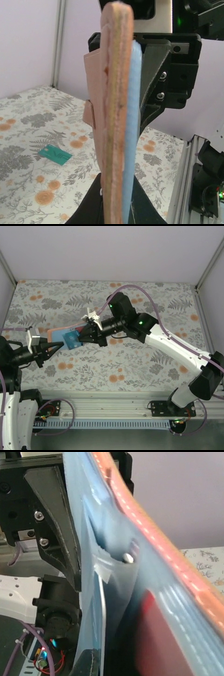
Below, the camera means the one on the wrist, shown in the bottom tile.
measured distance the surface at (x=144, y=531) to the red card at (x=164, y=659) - 0.037 metres.
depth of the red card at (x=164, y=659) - 0.069 metres.
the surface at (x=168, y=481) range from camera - 0.555 metres.
